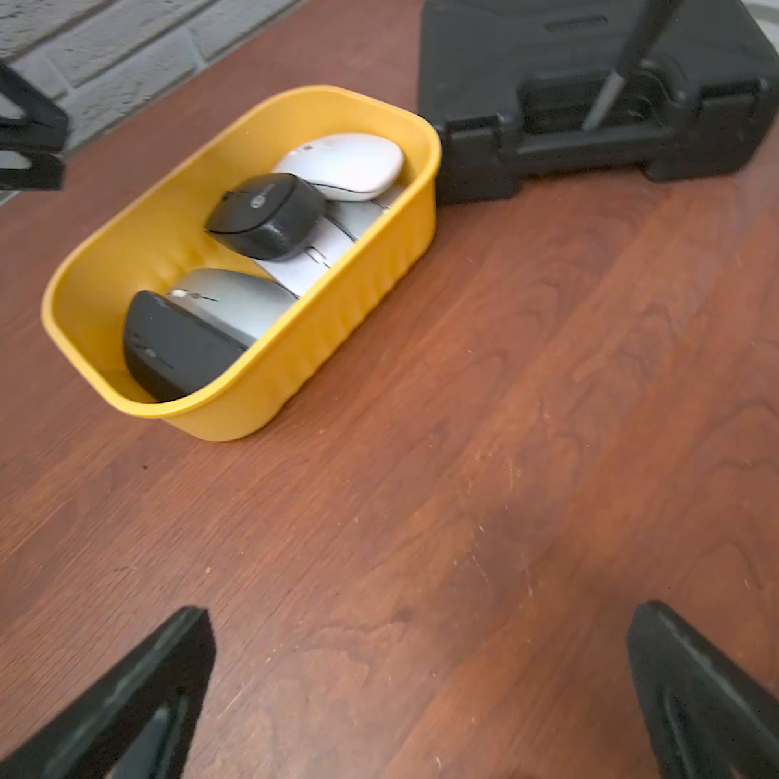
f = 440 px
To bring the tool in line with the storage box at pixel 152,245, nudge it left.
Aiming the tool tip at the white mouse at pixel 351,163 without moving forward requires 2.1 inches to the left and 3.1 inches up.
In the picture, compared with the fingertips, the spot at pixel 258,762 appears lower.
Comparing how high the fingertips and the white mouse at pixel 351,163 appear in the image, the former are lower.
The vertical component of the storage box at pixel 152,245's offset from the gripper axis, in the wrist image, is 1.2 inches up.
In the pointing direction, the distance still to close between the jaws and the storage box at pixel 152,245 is 10.0 inches.
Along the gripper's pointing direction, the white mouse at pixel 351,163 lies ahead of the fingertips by 10.6 inches.
